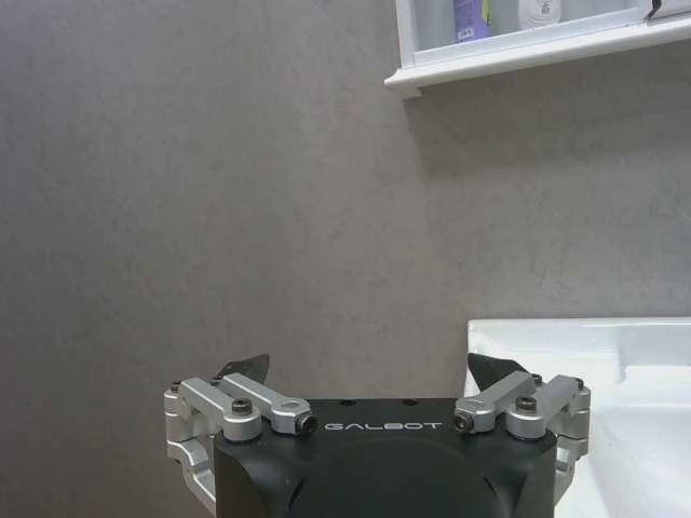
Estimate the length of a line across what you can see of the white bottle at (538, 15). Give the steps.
Real size ≈ 4.7 cm
Edges: (518, 15), (560, 15)
Size in pixels = 560 − 518 = 42 px
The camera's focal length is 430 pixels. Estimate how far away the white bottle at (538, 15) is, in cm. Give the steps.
Depth = focal length × real size / size in pixels = 430 × 4.7 / 42 = 48.1 cm
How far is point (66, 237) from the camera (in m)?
0.933
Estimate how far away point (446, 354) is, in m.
0.738
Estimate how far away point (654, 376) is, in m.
0.593
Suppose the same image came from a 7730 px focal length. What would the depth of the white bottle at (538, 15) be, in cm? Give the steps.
Depth = focal length × real size / size in pixels = 7730 × 4.7 / 42 = 865.0 cm
